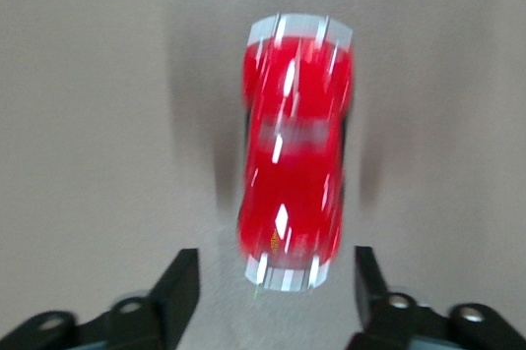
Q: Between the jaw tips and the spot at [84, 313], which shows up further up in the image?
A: the jaw tips
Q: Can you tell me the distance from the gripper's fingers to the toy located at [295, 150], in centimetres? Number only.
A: 6.0
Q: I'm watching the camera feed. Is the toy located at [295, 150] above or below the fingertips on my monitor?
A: above
